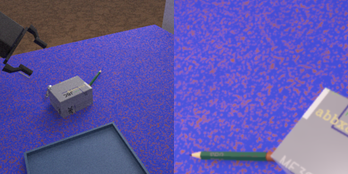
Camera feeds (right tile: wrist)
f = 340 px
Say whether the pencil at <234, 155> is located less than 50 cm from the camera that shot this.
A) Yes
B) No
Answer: A) Yes
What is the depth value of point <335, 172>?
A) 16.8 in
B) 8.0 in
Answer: B) 8.0 in
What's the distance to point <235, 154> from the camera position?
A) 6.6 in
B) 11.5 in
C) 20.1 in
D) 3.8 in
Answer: B) 11.5 in
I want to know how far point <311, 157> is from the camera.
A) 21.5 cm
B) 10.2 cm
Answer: A) 21.5 cm
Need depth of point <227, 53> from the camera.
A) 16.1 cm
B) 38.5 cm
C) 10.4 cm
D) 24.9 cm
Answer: B) 38.5 cm
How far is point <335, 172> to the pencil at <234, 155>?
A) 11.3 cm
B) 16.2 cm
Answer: A) 11.3 cm
